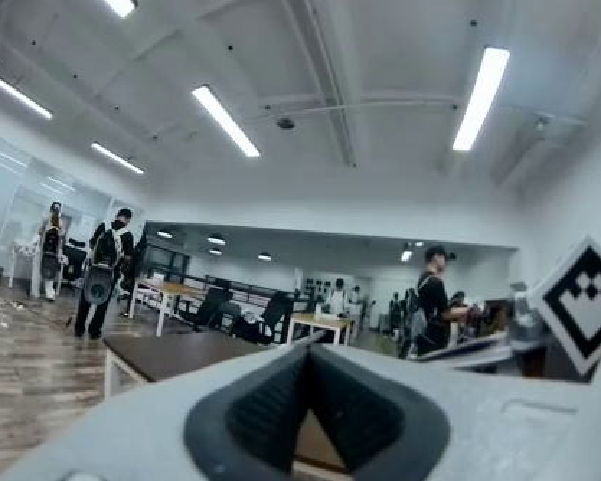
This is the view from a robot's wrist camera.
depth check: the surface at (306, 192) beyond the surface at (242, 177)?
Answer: Nope.
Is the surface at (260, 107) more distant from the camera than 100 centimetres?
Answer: Yep.
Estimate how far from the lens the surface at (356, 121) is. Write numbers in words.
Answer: Two hundred fifty-six centimetres.
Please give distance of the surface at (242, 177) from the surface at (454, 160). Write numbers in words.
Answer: Three hundred sixty-five centimetres.
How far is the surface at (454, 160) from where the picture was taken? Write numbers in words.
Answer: Two hundred fifty centimetres.
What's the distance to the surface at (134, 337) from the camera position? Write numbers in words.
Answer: Eighty-three centimetres.
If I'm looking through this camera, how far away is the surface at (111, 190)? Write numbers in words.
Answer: Three hundred ninety-nine centimetres.
